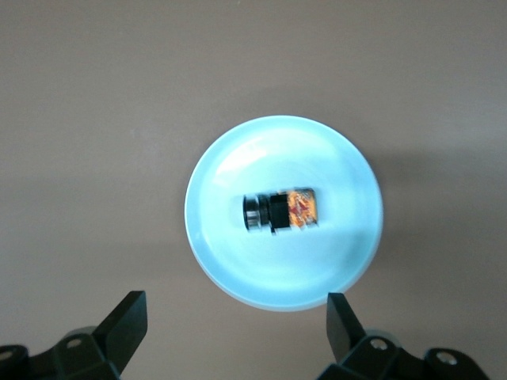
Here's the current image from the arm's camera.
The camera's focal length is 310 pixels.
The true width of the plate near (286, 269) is 18.7 centimetres.
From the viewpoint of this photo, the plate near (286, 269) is 31.1 centimetres away.
